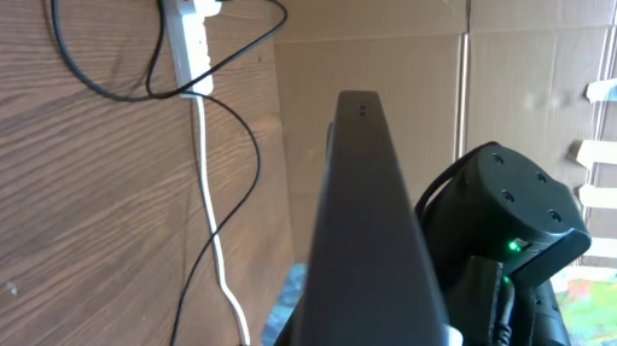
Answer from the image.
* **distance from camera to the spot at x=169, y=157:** 20.2 inches
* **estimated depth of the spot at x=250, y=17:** 31.2 inches
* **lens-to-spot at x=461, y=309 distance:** 5.0 inches
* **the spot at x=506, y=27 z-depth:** 32.8 inches
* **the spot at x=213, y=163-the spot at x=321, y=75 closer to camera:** the spot at x=213, y=163
